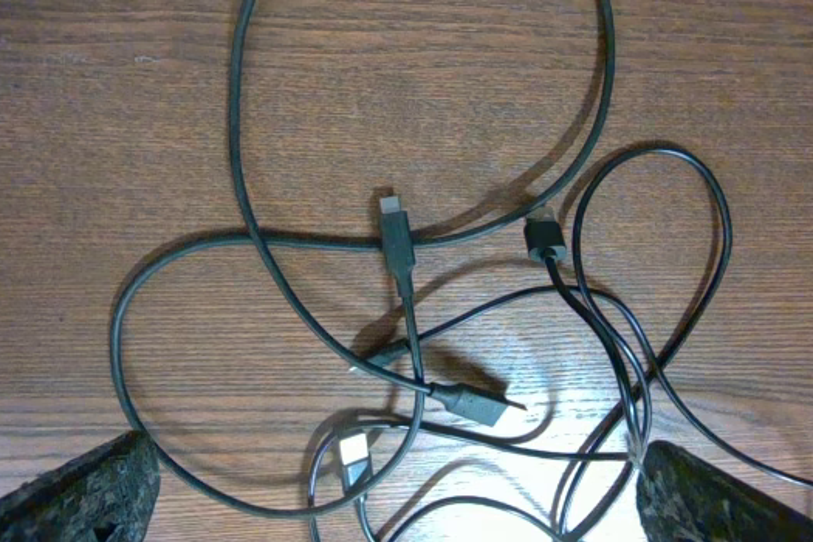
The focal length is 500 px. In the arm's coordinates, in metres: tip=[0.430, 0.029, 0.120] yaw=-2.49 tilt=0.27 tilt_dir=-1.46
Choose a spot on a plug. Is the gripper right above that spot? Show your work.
Plug: pixel (542, 229)
Spot straight below the gripper: (361, 300)
Offset right in the image ≈ 0.073 m
Offset up in the image ≈ 0.032 m
Image right, in the arm's axes = (cos(yaw), sin(yaw)) = (cos(-2.49), sin(-2.49)) = (-0.795, -0.606)
Image up, in the arm's axes = (-sin(yaw), cos(yaw)) = (0.606, -0.795)
Move = offset right × image right + offset up × image up = 0.073 × (-0.795, -0.606) + 0.032 × (0.606, -0.795) = (-0.039, -0.070) m
Goal = tip + move = (0.430, 0.029) + (-0.039, -0.070) = (0.391, -0.041) m
Length of the move = √((-0.039)² + (-0.070)²) = 0.080 m
Lined up (within 0.02 m)? 0.080 ≥ 0.02, so no
